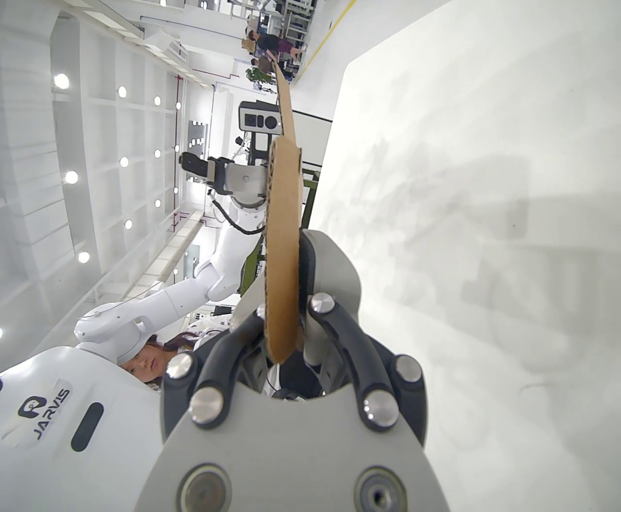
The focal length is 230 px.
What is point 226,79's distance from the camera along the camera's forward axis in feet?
18.041

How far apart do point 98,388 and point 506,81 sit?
0.646m

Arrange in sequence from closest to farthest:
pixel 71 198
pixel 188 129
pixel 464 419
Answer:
pixel 464 419, pixel 71 198, pixel 188 129

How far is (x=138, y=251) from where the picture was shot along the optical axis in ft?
17.399

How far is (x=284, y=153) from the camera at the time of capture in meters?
0.101

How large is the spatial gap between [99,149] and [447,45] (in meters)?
5.939

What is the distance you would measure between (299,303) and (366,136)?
423mm

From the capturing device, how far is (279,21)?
12.889ft

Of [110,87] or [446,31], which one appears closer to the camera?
[446,31]

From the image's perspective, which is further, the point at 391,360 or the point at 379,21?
the point at 379,21

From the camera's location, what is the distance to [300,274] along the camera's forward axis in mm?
101

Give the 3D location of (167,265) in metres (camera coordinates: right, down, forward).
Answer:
(-3.459, 0.585, 5.563)

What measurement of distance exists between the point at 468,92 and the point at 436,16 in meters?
0.146

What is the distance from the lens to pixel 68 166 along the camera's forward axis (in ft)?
12.656

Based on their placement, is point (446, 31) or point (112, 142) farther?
point (112, 142)

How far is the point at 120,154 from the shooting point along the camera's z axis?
4654mm

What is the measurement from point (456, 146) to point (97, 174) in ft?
19.329

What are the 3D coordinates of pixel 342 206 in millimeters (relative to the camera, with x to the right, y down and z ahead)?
(75, -80, 515)

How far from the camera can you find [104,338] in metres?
0.463

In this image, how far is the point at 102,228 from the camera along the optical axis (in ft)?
14.488

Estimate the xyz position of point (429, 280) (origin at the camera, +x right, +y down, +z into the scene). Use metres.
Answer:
(0.132, 0.041, 0.250)

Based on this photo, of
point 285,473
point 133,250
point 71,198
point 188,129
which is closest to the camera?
point 285,473

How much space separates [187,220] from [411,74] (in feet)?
22.829
